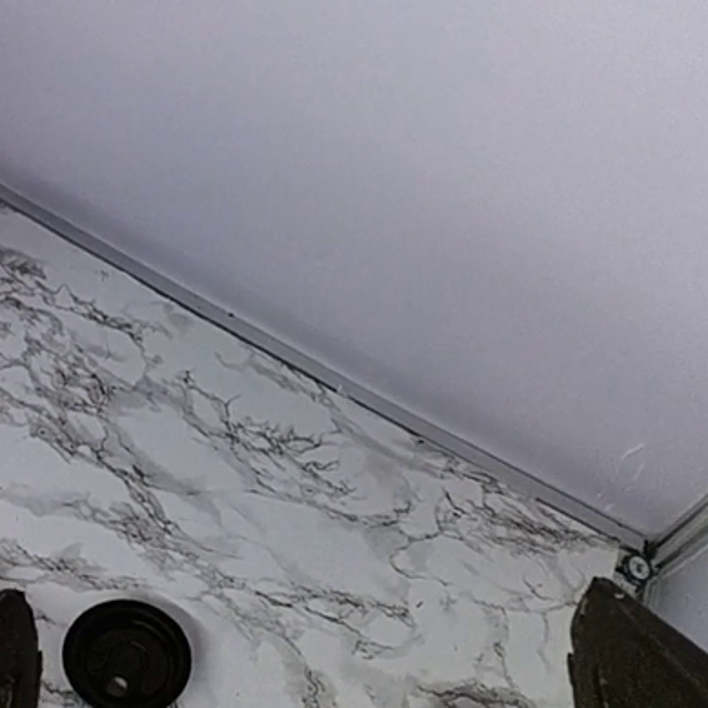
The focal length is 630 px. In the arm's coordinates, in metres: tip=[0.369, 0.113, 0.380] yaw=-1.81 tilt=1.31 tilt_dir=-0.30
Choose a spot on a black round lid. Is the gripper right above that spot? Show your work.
Black round lid: at (126, 652)
Where the gripper would land: below the image
Offset right in the image ≈ -0.052 m
Offset up in the image ≈ 0.100 m
Image right, in the arm's axes = (cos(yaw), sin(yaw)) = (cos(-1.81), sin(-1.81)) = (-0.237, -0.972)
Image up, in the arm's axes = (-sin(yaw), cos(yaw)) = (0.972, -0.237)
Move = offset right · image right + offset up · image up = -0.052 · (-0.237, -0.972) + 0.100 · (0.972, -0.237) = (0.110, 0.027) m
Target = tip + move = (0.369, 0.113) + (0.110, 0.027) = (0.479, 0.140) m
Length of the move = √(0.110² + 0.027²) = 0.113 m
Lined up (within 0.02 m)? 0.113 ≥ 0.02, so no
